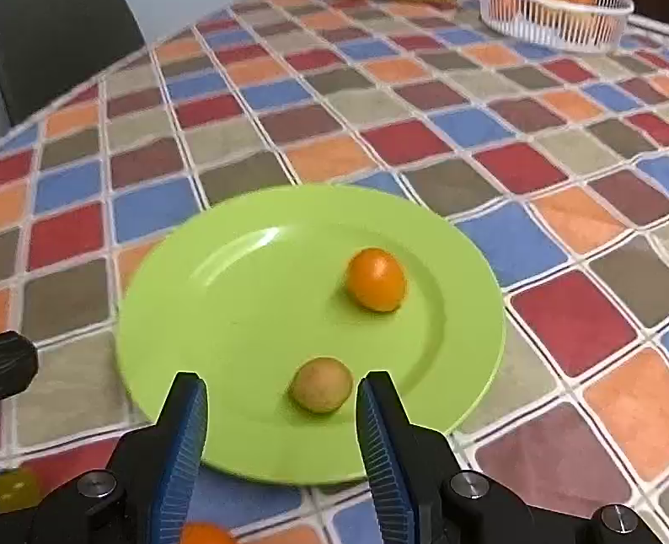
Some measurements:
Let me check the distance from point column 72, row 78 to point column 2, row 207. Use centimeters. Return JSON.
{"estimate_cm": 70.4}

Find the distance between point column 666, row 124 and the camera. Use centimeters. Return JSON.
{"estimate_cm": 49.5}

Distance of point column 223, row 428 from the lens (centimeters)? Return JSON.
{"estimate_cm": 23.8}

depth from camera for point column 2, row 207
Use centimeters. Return JSON.
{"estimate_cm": 40.2}

how much deeper in the frame is point column 208, row 136 than point column 537, row 283
Use centimeters. Return JSON.
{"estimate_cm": 14.7}

Which is more close to camera, point column 72, row 78 or point column 192, row 242? Return JSON.
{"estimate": "point column 192, row 242"}

How far off is point column 666, row 124 from point column 192, row 242 (centimeters)? Return JSON.
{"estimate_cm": 52.9}

